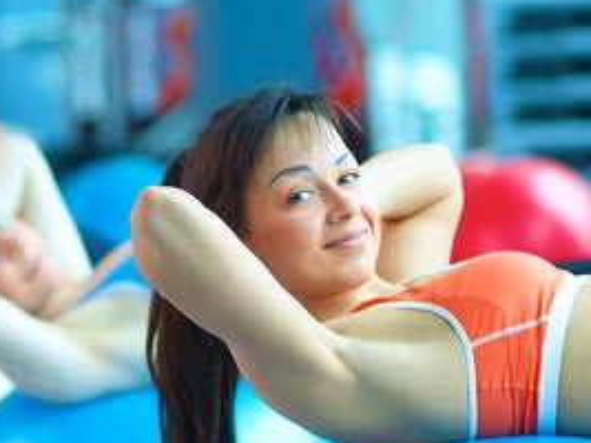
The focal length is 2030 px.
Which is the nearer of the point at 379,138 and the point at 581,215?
the point at 581,215

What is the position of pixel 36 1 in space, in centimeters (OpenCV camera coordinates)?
(-156, -133, 1230)

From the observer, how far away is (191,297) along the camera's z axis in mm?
2205

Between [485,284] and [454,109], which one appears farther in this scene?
[454,109]

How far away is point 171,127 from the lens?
9.42m

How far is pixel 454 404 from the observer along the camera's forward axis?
2263mm

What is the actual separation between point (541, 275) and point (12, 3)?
33.2 ft

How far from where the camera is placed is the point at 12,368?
328 centimetres

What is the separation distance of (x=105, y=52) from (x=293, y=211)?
312 inches

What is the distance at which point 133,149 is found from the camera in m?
8.93

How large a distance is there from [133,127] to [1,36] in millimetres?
2122

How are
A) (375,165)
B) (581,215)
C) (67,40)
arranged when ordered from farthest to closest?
(67,40)
(581,215)
(375,165)

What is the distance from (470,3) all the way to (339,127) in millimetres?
6119

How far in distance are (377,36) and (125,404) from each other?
18.3ft

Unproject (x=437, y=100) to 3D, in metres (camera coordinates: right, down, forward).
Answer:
(0.61, -0.52, 8.82)

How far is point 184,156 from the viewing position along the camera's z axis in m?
2.61

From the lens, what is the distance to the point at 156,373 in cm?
253

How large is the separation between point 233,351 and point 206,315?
74mm

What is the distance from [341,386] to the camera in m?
2.25

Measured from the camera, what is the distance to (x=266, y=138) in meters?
2.46

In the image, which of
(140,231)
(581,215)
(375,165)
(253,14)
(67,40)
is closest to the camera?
(140,231)

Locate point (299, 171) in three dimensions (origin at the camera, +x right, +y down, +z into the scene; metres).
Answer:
(0.01, -0.06, 2.45)

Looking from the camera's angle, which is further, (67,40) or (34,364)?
(67,40)
